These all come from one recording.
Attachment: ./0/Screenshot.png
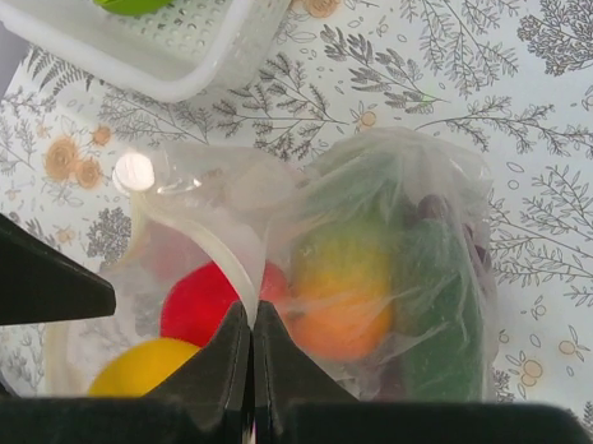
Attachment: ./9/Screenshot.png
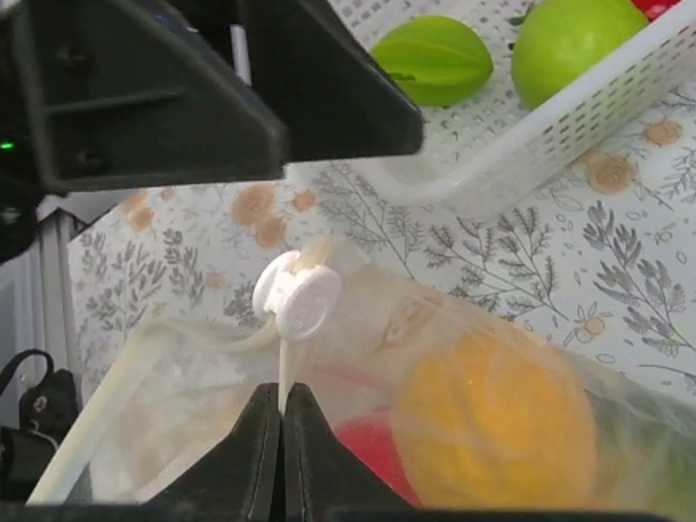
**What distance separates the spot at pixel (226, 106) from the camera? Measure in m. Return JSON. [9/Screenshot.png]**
{"result_m": 0.154}

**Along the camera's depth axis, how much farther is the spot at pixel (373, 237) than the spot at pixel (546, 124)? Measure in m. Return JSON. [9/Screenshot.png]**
{"result_m": 0.149}

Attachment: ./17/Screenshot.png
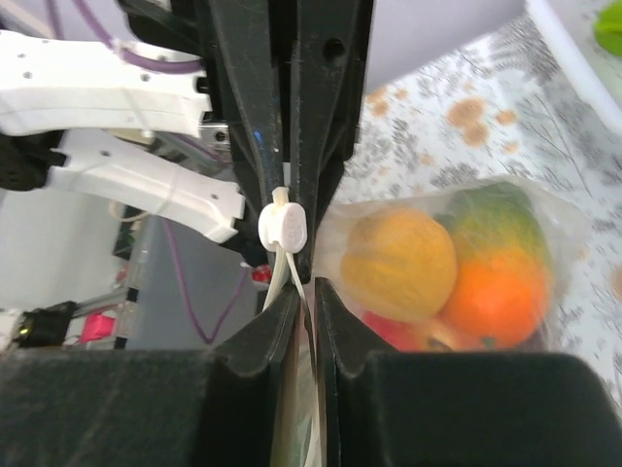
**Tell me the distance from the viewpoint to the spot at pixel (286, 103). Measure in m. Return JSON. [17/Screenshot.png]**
{"result_m": 0.136}

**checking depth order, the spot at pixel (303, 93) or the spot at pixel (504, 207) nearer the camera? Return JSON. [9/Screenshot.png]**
{"result": "spot at pixel (303, 93)"}

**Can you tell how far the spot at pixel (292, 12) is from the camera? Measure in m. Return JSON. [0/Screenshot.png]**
{"result_m": 0.409}

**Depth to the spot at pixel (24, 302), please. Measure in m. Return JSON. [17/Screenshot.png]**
{"result_m": 1.848}

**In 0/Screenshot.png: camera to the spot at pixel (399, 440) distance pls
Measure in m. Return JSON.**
{"result_m": 0.033}

